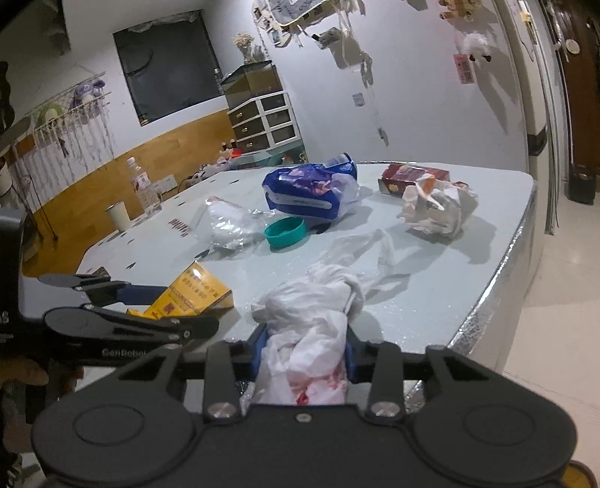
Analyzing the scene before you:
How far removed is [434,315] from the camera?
0.164 metres

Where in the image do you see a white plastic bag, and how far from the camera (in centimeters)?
[318, 300], 13.4 centimeters

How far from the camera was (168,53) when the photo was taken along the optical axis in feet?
4.462

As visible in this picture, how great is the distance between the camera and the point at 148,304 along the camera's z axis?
233 mm

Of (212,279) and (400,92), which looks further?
(400,92)

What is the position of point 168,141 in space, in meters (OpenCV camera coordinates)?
(-0.877, -0.758, 1.513)

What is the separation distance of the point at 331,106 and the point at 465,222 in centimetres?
114.8

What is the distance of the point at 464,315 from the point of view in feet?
0.501

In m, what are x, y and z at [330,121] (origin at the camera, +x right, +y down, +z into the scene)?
(0.114, -0.672, 1.228)

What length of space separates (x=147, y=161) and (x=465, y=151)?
1.699 metres

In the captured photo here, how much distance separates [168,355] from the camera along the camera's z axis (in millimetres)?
81

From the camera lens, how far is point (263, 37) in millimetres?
1164

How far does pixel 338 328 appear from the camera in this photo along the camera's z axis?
120 mm

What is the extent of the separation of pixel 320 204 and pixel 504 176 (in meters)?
0.260

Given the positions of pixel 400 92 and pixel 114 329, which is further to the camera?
pixel 400 92

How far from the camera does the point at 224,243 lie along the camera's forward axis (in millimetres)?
358

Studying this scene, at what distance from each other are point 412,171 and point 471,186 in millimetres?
82

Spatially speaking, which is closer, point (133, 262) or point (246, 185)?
point (133, 262)
